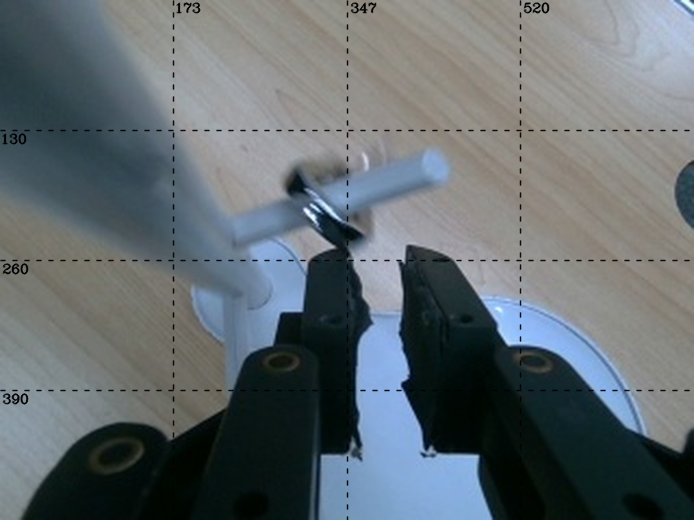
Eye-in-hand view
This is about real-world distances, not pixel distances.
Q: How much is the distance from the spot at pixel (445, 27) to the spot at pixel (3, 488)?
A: 338 mm
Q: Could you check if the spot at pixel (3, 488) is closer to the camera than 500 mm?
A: Yes.
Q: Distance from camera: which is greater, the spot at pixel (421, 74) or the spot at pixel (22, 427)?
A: Probably the spot at pixel (421, 74).
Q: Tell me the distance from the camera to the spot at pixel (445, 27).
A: It's roughly 276 mm from the lens.
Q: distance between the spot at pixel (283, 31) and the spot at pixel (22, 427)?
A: Somewhere around 250 mm.
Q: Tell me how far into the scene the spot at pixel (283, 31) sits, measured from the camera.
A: 268 mm or so.
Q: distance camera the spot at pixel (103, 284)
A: About 241 mm.
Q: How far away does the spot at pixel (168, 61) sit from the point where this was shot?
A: 260 mm, roughly.
